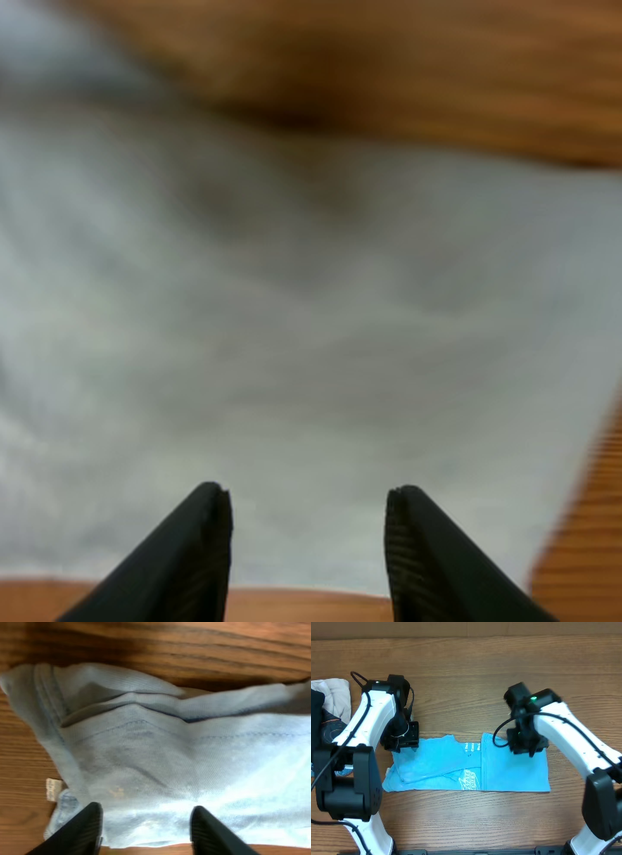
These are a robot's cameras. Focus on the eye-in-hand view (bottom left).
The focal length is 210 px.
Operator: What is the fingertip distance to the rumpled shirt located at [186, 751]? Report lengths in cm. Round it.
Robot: approx 5 cm
